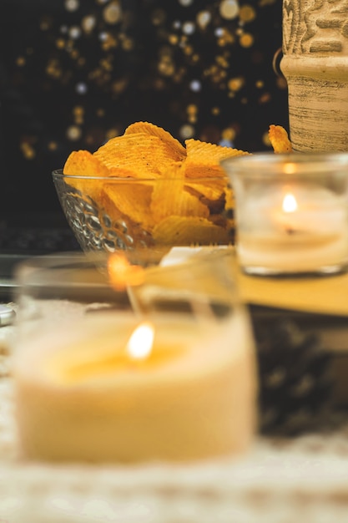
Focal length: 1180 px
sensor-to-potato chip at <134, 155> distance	92 cm.
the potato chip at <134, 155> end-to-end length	6 cm.
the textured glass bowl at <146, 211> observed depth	88 cm.
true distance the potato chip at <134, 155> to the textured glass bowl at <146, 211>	6 cm.
